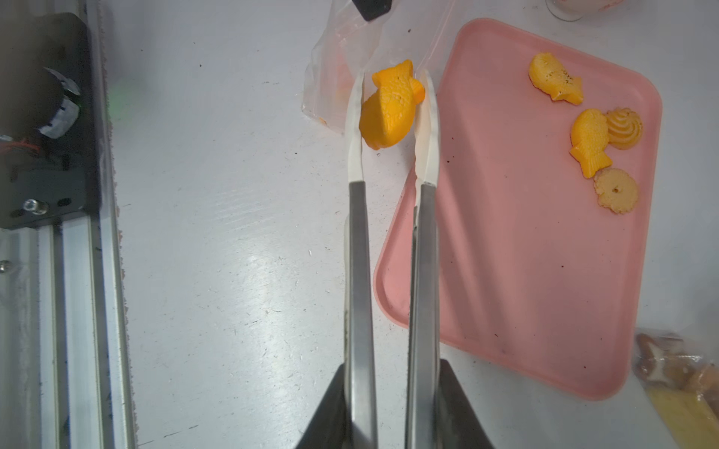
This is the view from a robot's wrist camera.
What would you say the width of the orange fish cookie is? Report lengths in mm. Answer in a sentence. A gripper closing on the orange fish cookie needs an opening of about 28 mm.
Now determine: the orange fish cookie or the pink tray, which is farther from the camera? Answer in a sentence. Comparing the pink tray and the orange fish cookie, the more distant object is the pink tray.
